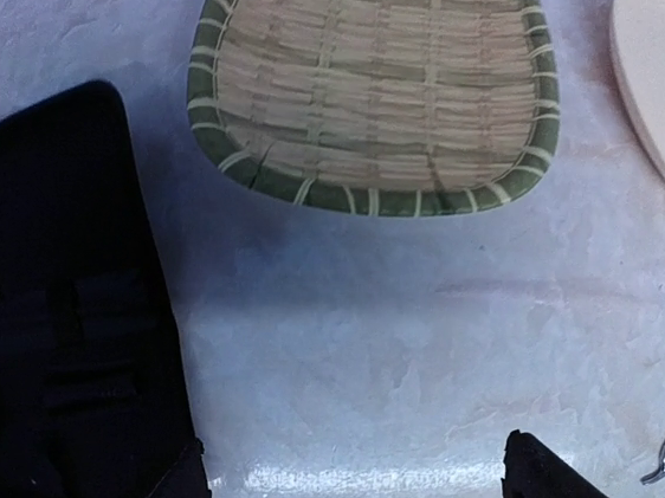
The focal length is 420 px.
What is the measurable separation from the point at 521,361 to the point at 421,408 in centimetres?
5.6

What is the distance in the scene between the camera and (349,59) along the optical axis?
7.61 inches

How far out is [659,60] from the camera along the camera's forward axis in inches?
8.00

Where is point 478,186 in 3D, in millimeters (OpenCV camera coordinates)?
(60, -26, 165)

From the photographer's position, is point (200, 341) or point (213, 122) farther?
point (200, 341)

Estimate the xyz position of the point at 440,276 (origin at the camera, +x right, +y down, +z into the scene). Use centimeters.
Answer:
(5.1, 1.3, 19.4)

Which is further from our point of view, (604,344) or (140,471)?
(604,344)

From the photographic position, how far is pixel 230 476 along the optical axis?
18.4 cm

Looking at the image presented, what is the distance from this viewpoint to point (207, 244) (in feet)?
0.631

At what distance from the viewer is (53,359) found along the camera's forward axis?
177 millimetres

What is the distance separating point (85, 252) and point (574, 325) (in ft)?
0.827

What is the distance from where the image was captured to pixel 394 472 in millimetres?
186

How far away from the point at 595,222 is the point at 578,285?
3.7 cm

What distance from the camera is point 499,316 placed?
0.635 ft

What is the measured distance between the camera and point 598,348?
19.4cm

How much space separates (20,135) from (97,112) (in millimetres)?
53

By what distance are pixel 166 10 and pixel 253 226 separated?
141 millimetres

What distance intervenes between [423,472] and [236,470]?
94 millimetres

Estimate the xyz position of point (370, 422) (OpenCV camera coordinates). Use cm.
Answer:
(1.8, 8.3, 18.8)

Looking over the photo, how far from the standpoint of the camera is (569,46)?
0.207 metres
